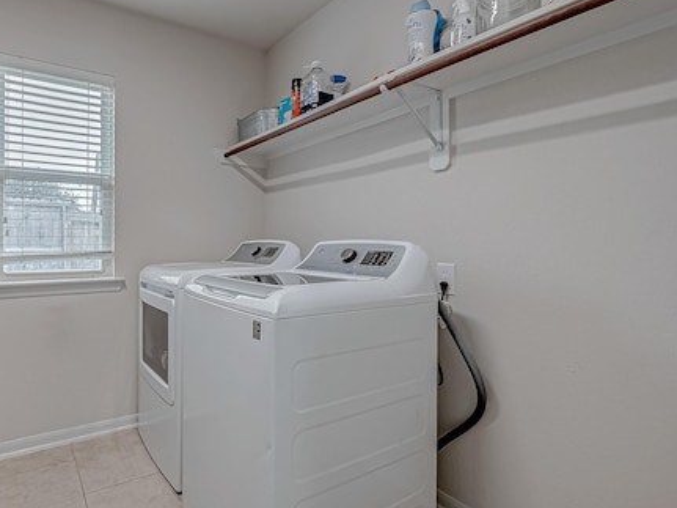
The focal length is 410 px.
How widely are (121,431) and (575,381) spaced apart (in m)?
2.26

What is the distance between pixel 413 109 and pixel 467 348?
3.19ft

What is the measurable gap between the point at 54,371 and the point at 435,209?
213cm

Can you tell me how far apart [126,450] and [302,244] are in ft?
4.89

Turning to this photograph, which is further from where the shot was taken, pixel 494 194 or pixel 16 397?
pixel 16 397

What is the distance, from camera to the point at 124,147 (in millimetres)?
2257

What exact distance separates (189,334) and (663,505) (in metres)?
1.50

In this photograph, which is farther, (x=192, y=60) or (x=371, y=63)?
(x=192, y=60)

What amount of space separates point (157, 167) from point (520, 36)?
199 centimetres

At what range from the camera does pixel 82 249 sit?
2152 millimetres

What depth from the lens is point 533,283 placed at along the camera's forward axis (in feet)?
5.02

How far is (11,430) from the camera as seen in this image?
1.93 meters

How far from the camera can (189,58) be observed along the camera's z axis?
250 centimetres

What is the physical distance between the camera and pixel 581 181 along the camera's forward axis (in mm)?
1409

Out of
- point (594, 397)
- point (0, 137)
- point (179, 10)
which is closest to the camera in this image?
point (594, 397)

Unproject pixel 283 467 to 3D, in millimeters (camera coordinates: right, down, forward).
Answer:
(-155, 563, 1099)

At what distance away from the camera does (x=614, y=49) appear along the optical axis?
1334 mm

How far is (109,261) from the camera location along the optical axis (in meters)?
2.25

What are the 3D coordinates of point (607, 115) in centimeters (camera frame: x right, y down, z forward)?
(78, -42, 136)

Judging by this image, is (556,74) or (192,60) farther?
(192,60)

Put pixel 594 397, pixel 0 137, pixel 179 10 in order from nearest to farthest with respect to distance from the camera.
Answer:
1. pixel 594 397
2. pixel 0 137
3. pixel 179 10

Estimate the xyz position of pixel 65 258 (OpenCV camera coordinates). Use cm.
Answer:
(-152, 3, 208)

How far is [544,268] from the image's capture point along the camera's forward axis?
1502 mm
